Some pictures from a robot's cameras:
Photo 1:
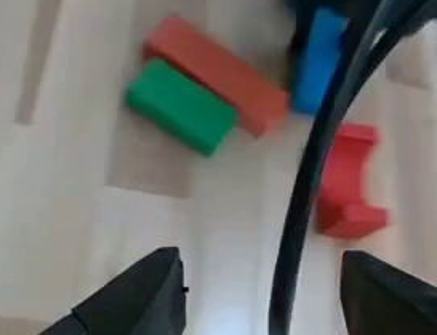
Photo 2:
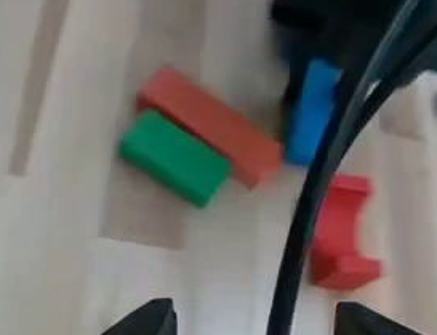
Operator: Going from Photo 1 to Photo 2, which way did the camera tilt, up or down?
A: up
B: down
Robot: A
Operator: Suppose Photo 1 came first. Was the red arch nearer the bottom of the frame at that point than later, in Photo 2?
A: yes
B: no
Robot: B
